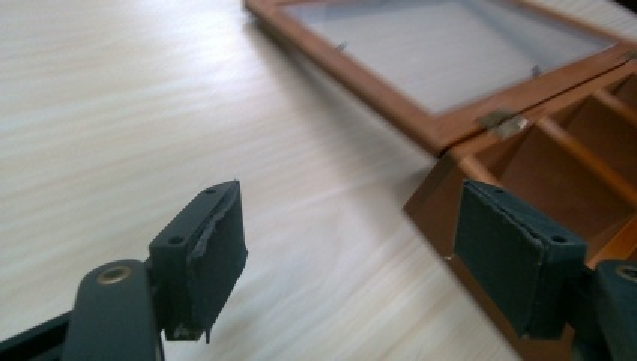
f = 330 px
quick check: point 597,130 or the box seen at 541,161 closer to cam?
It's the box seen at 541,161.
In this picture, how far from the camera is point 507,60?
Point 507,60 sits about 11.6 inches away.
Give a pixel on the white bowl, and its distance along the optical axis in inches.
I don't see the white bowl anywhere in the frame.
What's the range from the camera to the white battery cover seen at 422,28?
This photo doesn't show any white battery cover.
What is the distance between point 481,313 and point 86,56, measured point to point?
It's about 10.2 inches.
